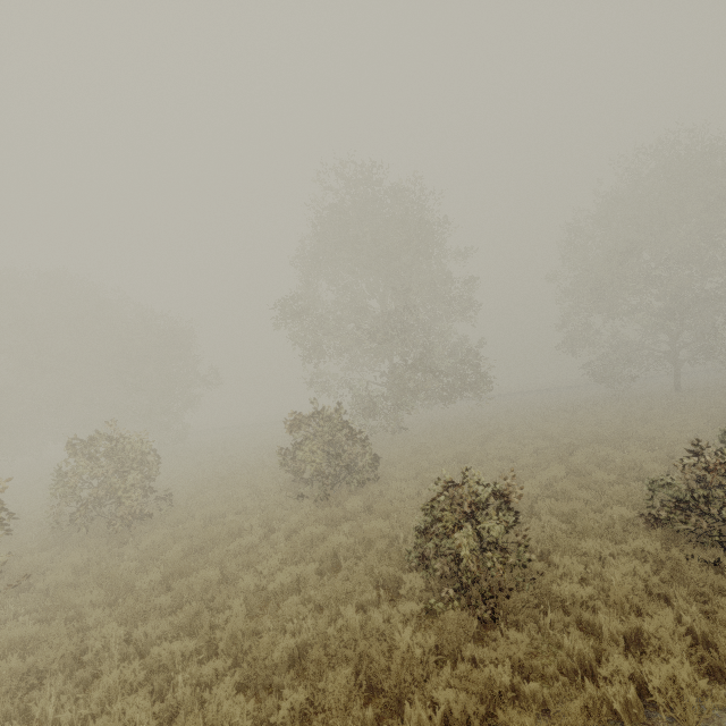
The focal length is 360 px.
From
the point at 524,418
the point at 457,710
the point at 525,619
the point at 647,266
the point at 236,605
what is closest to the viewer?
the point at 457,710

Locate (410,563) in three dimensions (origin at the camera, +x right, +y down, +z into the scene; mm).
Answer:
(926, 3936, 7137)

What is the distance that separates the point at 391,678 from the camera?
14.8 ft

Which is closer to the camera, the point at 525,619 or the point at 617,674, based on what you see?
the point at 617,674

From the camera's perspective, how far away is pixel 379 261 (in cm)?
2216

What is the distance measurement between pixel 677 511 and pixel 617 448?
9.32 meters

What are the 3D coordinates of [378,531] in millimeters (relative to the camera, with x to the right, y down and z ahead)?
(361, 3966, 8547)

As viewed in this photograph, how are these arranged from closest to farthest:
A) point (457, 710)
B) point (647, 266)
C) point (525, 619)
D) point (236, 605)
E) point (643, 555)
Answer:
point (457, 710) → point (525, 619) → point (236, 605) → point (643, 555) → point (647, 266)

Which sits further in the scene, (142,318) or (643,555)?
(142,318)

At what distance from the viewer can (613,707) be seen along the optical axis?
13.3ft

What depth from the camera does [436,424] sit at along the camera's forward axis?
86.9 ft

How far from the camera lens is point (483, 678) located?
14.4 ft

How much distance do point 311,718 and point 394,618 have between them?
65.2 inches

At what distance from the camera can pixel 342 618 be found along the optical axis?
592 centimetres

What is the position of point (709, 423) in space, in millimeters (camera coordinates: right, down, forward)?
(16051, 2811, 16812)

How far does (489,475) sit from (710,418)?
12.0 m

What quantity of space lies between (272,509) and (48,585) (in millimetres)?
5675

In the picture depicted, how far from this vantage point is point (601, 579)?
613 centimetres

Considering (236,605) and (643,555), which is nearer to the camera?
(236,605)

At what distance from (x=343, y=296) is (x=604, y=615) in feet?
74.1

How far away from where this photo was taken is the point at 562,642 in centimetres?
504

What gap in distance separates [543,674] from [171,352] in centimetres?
3041

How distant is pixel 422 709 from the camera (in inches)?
155
